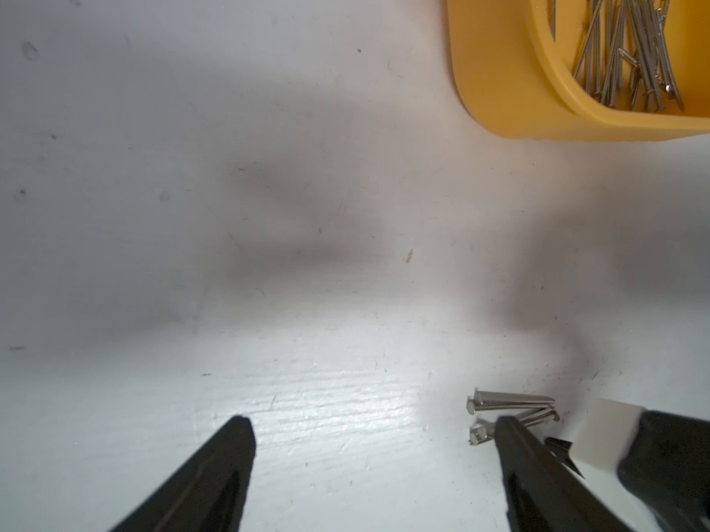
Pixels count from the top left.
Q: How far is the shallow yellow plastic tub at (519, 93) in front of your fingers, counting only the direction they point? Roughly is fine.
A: 3 in.
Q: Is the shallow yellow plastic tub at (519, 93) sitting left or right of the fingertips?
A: Right.
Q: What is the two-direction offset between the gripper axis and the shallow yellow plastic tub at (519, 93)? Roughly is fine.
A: Right by 2 in, up by 4 in.
